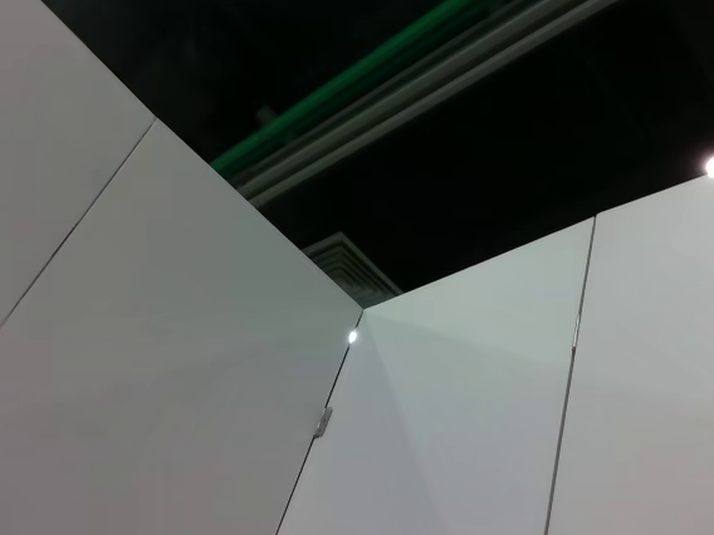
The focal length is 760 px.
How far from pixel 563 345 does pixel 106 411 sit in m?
0.470

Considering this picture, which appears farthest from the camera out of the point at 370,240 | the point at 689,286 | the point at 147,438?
the point at 370,240

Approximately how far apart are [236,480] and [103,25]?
239.0cm

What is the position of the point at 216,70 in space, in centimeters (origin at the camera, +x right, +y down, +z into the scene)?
(-49.1, -69.2, 272.3)

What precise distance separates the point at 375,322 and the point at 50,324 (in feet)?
1.492

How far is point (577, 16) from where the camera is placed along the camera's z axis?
5.798 feet

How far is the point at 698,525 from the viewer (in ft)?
1.732

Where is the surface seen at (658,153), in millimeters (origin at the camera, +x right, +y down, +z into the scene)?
(845, -320, 2132)

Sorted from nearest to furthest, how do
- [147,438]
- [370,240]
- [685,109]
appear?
[147,438] → [685,109] → [370,240]

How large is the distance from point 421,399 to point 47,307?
0.412m

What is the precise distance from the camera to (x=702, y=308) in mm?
654

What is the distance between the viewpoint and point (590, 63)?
6.621ft

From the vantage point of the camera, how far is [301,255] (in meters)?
1.086

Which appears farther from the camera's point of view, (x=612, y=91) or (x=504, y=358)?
(x=612, y=91)

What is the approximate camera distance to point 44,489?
72.5cm

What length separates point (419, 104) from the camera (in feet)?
7.176

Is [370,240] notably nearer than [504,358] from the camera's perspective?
No

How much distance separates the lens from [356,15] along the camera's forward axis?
2.239m

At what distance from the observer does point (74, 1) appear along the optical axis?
111.50 inches

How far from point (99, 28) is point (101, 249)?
229.0cm

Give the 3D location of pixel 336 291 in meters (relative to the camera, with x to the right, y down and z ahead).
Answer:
(-0.030, 0.036, 1.118)

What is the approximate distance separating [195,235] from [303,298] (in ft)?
0.608

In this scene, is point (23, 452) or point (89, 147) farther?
point (89, 147)
